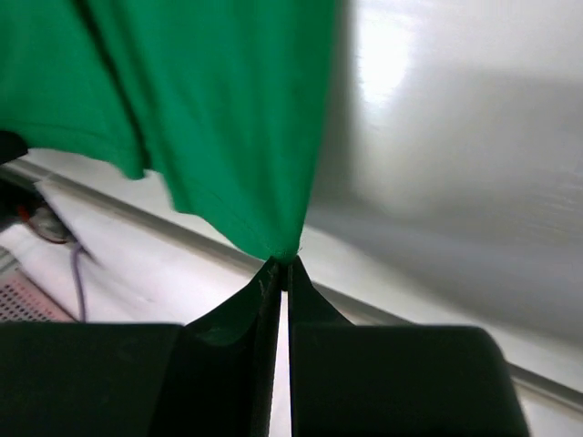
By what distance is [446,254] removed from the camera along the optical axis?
143 millimetres

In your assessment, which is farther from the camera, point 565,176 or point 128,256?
point 128,256

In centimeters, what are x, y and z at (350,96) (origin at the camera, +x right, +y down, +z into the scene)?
(1.7, -4.0, 12.0)

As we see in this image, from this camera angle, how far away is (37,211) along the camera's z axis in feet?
1.193

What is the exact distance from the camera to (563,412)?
167mm

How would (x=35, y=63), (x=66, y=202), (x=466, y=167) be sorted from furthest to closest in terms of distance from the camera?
1. (x=66, y=202)
2. (x=35, y=63)
3. (x=466, y=167)

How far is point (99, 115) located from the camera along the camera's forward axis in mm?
191

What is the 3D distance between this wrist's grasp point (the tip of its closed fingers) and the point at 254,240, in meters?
0.038

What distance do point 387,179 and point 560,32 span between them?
6.5cm

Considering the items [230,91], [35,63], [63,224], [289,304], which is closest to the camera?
[289,304]

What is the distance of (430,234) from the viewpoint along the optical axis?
0.462 ft

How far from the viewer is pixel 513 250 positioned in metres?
0.127

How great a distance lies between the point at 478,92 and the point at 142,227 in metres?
0.236

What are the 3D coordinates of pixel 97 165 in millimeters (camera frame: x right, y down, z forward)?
(-142, -35, 248)

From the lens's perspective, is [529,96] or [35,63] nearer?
[529,96]

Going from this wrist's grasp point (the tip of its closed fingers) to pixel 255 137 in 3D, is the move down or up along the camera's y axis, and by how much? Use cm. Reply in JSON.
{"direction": "up", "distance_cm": 5.1}

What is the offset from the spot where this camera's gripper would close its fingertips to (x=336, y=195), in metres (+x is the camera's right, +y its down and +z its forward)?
(0.022, -0.028, 0.003)

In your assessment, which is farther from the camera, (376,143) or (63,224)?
(63,224)

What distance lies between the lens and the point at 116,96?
0.173 metres

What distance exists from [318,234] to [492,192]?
82mm

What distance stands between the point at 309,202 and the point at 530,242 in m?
0.087

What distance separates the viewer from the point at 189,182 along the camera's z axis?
7.56 inches

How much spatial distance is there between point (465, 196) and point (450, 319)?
0.073 meters

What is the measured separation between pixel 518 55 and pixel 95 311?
663 millimetres

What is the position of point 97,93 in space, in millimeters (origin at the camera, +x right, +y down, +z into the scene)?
(-102, -62, 178)

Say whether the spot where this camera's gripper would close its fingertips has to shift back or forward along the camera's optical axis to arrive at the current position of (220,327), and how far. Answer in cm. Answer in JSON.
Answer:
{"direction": "back", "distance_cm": 7.3}

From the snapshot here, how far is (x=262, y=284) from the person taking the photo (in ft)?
0.354
